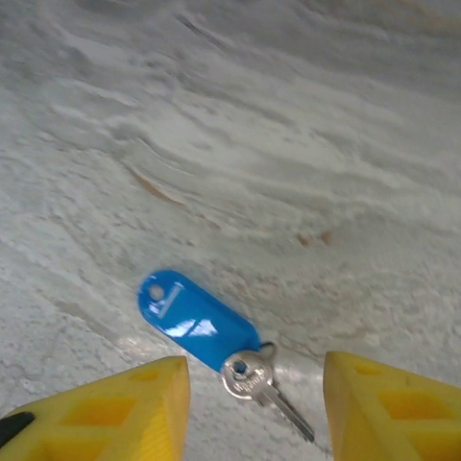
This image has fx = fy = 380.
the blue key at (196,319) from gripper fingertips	0.04m.
